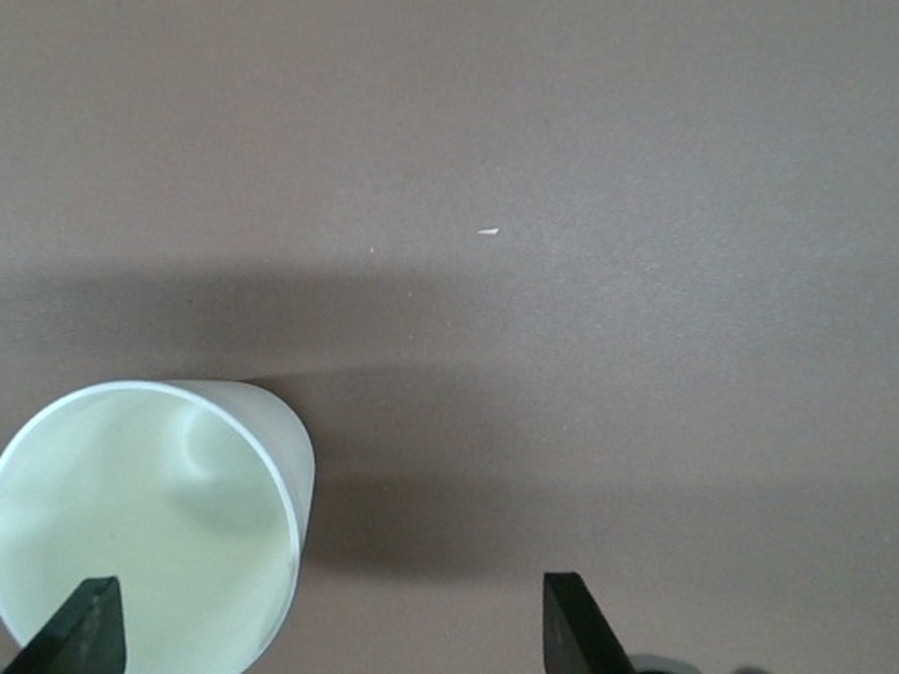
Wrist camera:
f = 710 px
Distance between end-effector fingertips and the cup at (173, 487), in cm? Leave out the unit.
10

